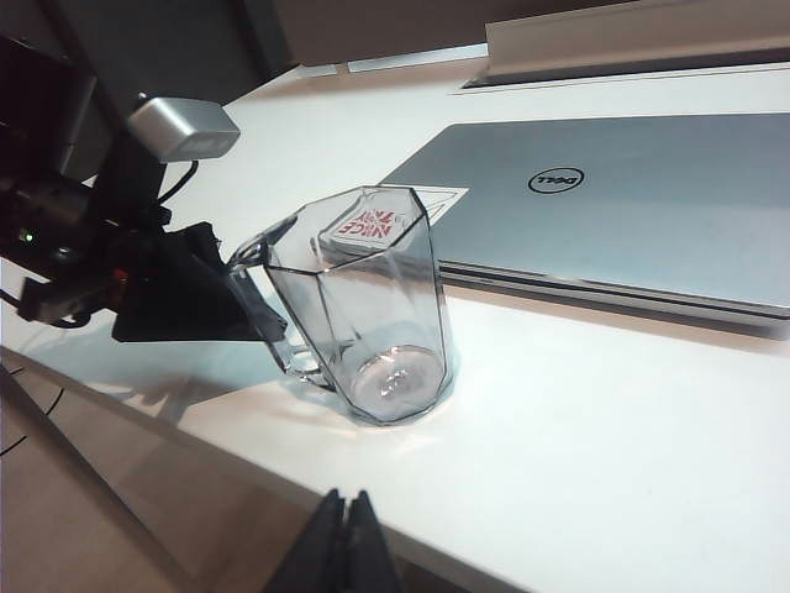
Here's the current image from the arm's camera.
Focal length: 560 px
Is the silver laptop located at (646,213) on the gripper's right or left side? Right.
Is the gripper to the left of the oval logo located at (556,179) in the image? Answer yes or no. Yes.
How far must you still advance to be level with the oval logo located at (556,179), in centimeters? 33.9 centimeters.
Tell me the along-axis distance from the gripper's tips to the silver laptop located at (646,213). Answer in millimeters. 265 millimeters.
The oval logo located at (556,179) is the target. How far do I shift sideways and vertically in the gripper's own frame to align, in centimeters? Right by 11.5 centimeters; down by 6.3 centimeters.
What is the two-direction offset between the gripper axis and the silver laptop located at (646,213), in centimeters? Right by 15.4 centimeters; down by 5.7 centimeters.
